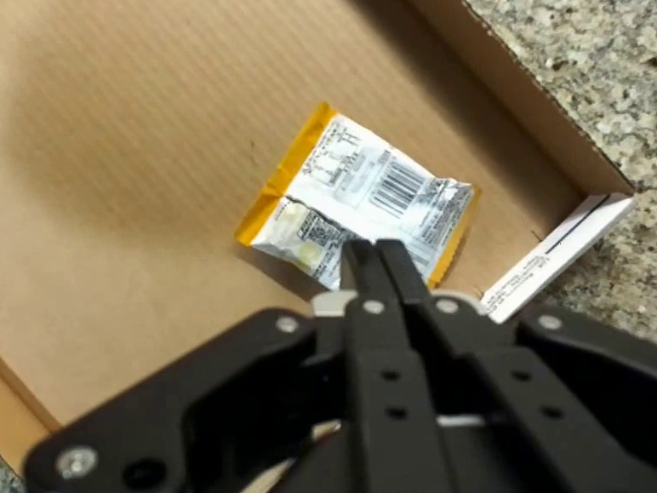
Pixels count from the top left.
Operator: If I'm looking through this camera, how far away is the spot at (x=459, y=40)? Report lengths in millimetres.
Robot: 344 millimetres
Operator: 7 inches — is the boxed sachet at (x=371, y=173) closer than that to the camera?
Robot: no
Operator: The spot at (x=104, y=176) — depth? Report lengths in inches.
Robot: 13.6 inches
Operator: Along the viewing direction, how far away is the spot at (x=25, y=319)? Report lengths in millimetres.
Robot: 342 millimetres
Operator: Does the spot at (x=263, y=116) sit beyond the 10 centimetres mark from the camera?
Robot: yes
